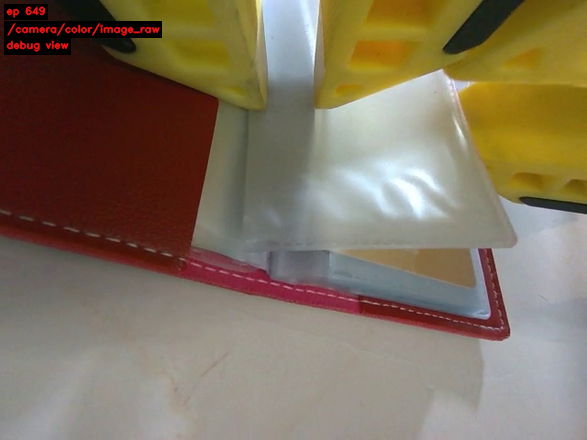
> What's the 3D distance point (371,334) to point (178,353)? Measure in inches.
1.8
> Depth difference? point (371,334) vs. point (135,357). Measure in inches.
1.2
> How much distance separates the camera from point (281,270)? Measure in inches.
3.0
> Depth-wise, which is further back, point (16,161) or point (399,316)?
point (399,316)
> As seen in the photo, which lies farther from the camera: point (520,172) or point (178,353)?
point (520,172)
